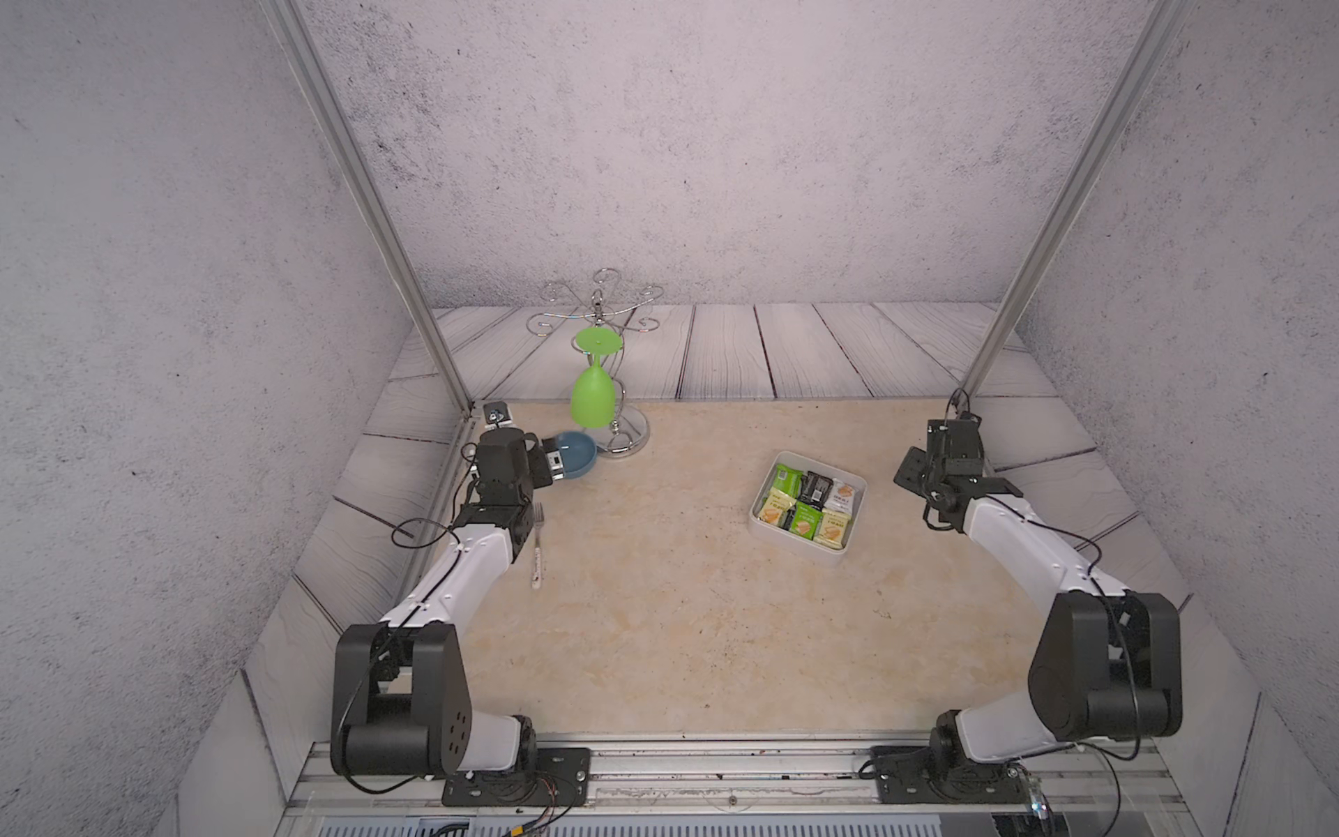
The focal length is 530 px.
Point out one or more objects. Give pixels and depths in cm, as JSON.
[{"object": "silver wire glass rack", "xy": [624, 436], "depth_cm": 119.5}, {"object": "left aluminium frame post", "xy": [408, 277], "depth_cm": 99.9}, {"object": "green plastic wine glass", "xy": [592, 401], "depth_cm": 91.6}]
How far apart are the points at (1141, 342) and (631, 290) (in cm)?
84.9
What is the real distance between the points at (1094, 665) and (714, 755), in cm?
53.0
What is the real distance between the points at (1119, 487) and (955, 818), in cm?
55.4
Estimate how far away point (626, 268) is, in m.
1.026
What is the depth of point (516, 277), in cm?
103.3
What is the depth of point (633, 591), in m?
0.936
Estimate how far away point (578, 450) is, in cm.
110.9
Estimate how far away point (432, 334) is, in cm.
109.9
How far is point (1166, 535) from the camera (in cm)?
75.1
